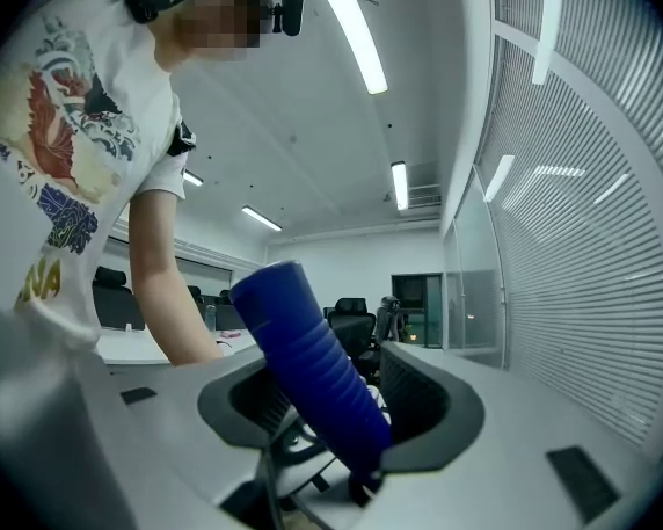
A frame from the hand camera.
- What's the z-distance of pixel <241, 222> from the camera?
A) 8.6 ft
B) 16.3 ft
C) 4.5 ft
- B) 16.3 ft
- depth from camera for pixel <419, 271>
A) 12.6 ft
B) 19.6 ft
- A) 12.6 ft
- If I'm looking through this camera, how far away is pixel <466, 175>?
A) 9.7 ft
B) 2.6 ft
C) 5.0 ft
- C) 5.0 ft
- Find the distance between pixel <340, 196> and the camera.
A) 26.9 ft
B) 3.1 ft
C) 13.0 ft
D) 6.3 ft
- C) 13.0 ft
